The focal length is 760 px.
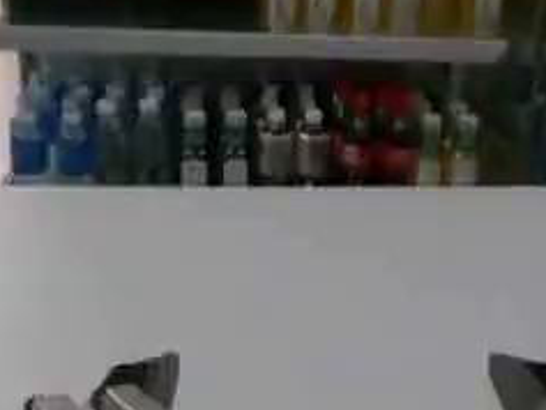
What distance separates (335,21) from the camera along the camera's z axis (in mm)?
1308

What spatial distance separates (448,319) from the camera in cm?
43.9

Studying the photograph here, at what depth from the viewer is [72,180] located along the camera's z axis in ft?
4.498

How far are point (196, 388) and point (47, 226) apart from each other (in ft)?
0.642

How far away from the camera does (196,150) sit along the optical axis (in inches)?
53.93

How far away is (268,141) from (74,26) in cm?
38.0

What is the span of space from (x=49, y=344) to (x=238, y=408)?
0.360ft

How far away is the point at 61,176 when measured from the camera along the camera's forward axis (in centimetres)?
136.7

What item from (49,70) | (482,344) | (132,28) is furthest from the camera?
(49,70)

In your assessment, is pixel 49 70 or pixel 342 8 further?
pixel 49 70

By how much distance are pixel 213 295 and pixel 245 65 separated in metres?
1.136

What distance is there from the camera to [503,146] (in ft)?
4.506

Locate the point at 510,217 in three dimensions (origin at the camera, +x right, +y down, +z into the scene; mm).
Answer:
(175, 9, 558)

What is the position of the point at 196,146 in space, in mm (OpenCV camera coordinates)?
(-135, -106, 1366)

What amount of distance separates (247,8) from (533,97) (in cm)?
50.9

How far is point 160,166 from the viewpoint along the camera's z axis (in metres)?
1.375

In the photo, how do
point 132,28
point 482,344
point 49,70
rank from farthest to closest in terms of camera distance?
point 49,70 > point 132,28 > point 482,344

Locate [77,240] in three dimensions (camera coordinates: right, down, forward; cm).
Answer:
(-12.8, 2.3, 50.2)

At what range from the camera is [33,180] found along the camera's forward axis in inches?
53.58

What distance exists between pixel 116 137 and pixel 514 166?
70.6 centimetres

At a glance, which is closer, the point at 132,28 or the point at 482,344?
the point at 482,344

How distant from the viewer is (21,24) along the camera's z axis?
1.235 metres
